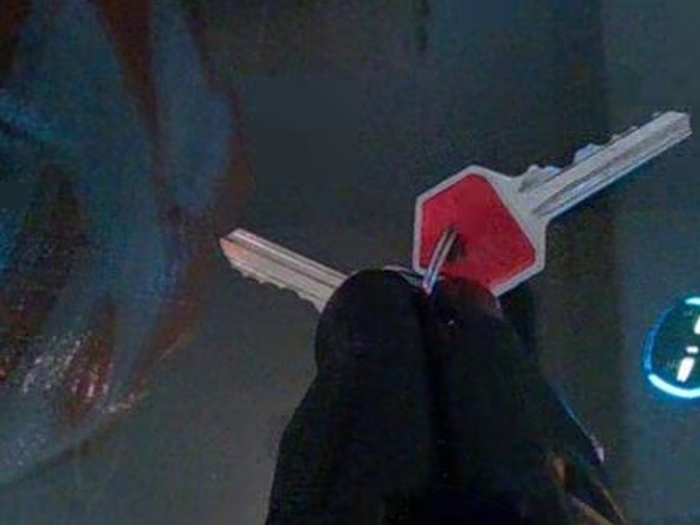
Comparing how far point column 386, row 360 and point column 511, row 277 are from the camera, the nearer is point column 386, row 360.
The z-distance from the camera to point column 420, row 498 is 5.7 cm.
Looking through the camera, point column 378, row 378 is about 6.9 cm away.
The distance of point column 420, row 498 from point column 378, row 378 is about 1.5 cm.
